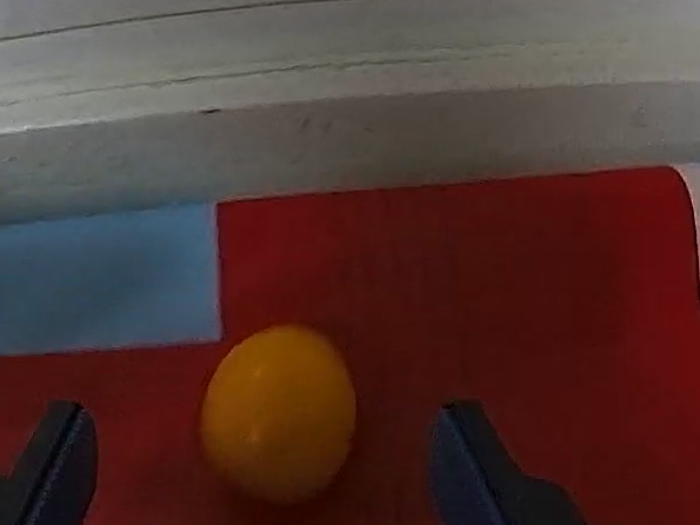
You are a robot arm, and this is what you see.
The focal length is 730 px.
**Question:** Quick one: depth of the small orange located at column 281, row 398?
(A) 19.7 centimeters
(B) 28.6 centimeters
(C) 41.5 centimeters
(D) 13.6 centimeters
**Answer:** (D) 13.6 centimeters

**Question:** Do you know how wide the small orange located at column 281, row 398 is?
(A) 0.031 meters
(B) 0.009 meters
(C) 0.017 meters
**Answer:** (A) 0.031 meters

